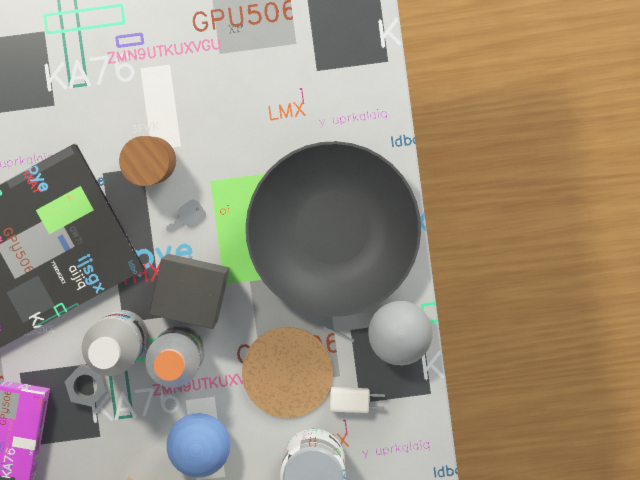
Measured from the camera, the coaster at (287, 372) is 6.2 ft away.
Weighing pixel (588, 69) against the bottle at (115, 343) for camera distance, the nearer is the bottle at (115, 343).
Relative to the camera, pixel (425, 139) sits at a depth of 8.3 ft.
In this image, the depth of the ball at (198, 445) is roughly 6.0 ft.
